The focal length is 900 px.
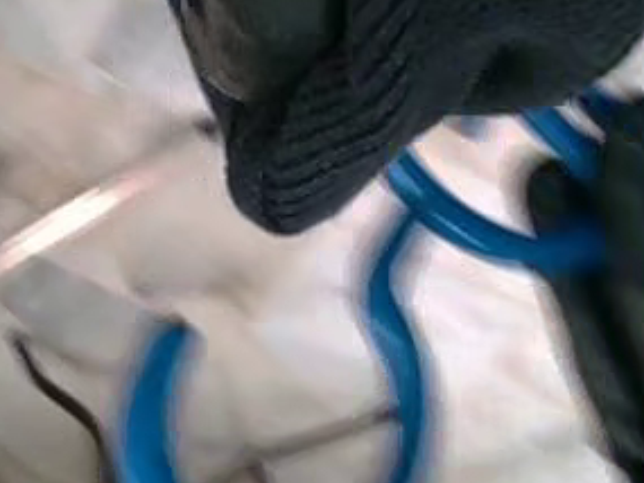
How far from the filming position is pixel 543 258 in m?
0.207

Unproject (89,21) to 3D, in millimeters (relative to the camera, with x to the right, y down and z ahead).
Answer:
(-254, -241, 955)

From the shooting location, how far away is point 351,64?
0.065 metres

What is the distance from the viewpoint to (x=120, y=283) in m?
1.197

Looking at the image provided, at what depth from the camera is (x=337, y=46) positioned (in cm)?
6.5

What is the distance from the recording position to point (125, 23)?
3.108 feet

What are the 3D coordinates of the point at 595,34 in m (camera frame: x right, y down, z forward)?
(0.022, -0.017, 0.073)

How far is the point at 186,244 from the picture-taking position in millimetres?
1128

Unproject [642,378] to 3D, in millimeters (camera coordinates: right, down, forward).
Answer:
(74, 31, 215)

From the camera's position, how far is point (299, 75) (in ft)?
0.225

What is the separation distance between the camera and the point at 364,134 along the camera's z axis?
71 millimetres

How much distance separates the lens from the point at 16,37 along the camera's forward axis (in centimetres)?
98.6
